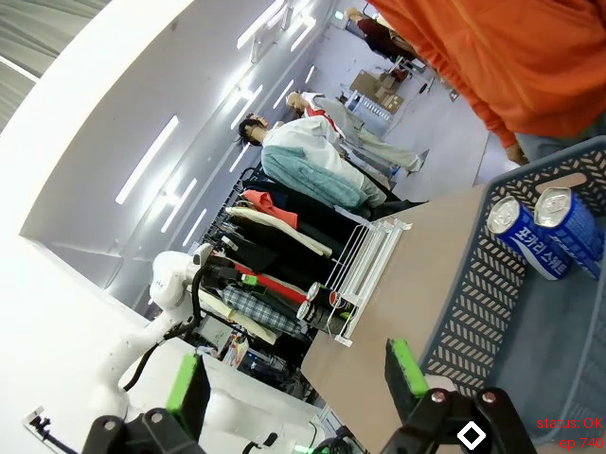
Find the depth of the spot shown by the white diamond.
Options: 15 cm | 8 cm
8 cm

